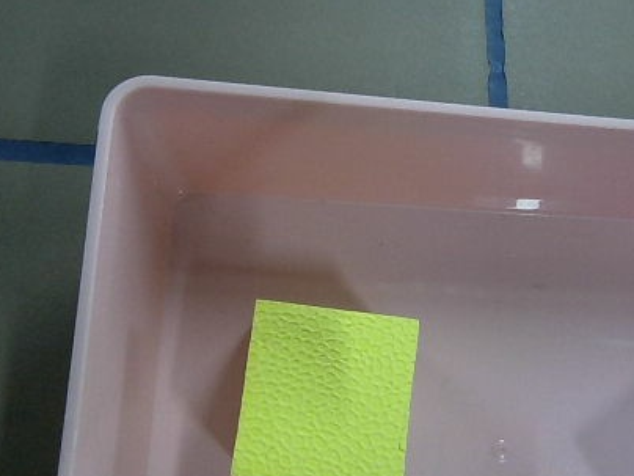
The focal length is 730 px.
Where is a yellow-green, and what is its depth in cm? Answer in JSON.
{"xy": [325, 406], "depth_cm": 26.0}
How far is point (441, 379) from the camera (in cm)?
33.2
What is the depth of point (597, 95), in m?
0.387
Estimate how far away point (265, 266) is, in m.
0.331
